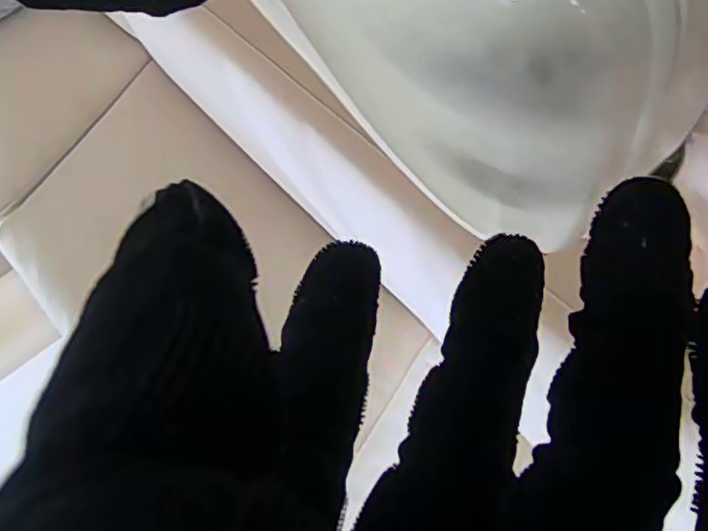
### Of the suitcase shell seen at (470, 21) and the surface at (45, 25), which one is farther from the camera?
the surface at (45, 25)

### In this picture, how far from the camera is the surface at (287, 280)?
53.2 centimetres

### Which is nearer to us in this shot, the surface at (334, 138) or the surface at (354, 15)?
the surface at (354, 15)

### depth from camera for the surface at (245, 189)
57.3 centimetres

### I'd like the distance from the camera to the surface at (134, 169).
59.5 centimetres

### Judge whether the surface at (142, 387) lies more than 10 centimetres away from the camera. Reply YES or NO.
NO

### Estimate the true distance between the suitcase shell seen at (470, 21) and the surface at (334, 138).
39.9 centimetres

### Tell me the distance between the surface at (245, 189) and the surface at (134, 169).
11.0 centimetres

